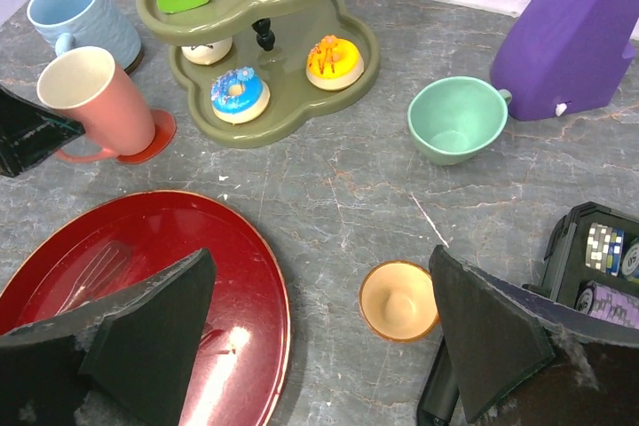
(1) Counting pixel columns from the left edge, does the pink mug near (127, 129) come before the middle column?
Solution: yes
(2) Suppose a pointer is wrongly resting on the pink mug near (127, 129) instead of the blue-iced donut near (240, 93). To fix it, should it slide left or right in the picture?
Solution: right
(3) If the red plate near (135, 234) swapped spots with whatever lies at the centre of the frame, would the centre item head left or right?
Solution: left
